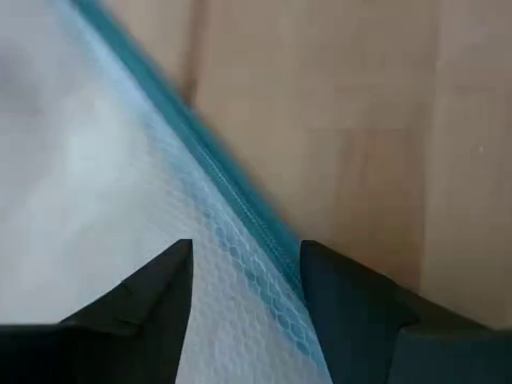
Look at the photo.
Lateral offset, tool tip to the blue edging? (Unit: centimetres) Reply in plain English. Answer: Something like 1.2 centimeters to the right.
how much further does the gripper need to advance to be level with the blue edging
(Unit: centimetres) Reply in plain English. Answer: 1.7 centimeters ahead.
